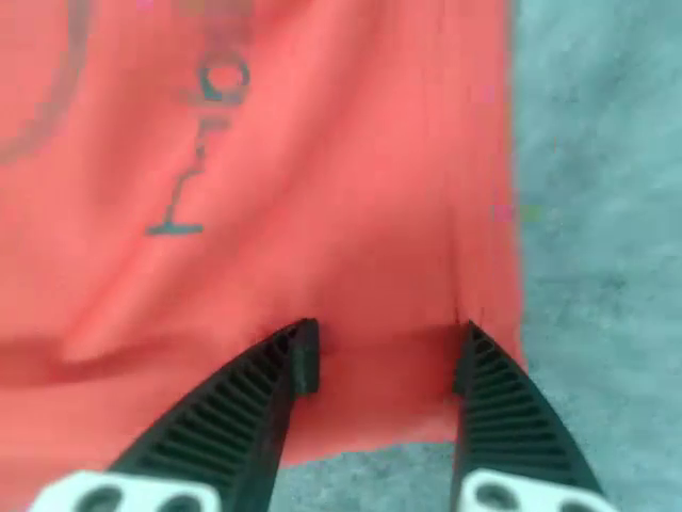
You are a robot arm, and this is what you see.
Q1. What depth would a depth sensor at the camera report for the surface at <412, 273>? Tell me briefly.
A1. Approximately 12.7 cm.

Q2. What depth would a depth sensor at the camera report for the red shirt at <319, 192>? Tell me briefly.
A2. Approximately 12.2 cm.

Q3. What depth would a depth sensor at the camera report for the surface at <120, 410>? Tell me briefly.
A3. Approximately 13.0 cm.

